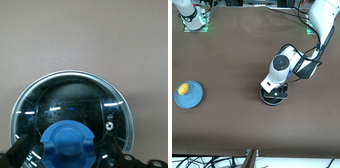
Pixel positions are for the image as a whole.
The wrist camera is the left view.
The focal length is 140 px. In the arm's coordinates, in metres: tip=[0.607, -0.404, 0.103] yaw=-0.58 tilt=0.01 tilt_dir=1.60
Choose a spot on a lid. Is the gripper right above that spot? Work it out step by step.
Lid: pixel (72, 116)
Going straight down, the gripper lands at: (68, 138)
Error right in the image ≈ 0.003 m
Error up in the image ≈ 0.013 m
Image right, in the arm's axes = (cos(yaw), sin(yaw)) = (cos(-0.58), sin(-0.58)) = (0.836, -0.548)
Image up, in the arm's axes = (-sin(yaw), cos(yaw)) = (0.548, 0.836)
Move = error right × image right + error up × image up = 0.003 × (0.836, -0.548) + 0.013 × (0.548, 0.836) = (0.010, 0.009) m
Target = tip + move = (0.607, -0.404) + (0.010, 0.009) = (0.617, -0.395) m
Distance to move = √(0.010² + 0.009²) = 0.013 m
Lined up (within 0.02 m)? 0.013 < 0.02, so yes
